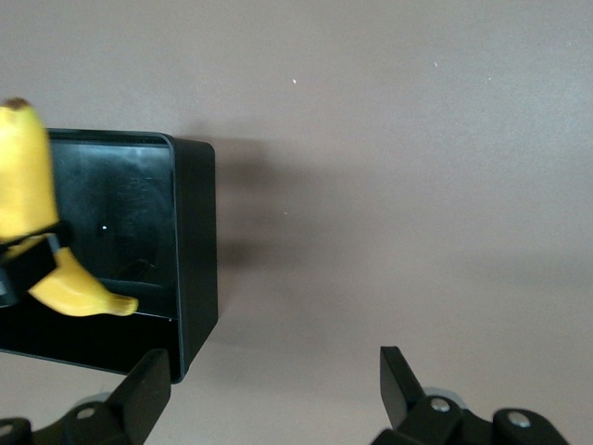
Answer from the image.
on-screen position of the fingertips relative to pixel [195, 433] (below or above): Above.
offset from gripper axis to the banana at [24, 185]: 0.18 metres left / 0.08 metres up.
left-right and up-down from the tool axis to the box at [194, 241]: 0.09 metres left / 0.02 metres up.
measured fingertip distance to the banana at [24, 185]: 0.22 metres.
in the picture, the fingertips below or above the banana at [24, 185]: Below.
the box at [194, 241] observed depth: 0.35 metres.
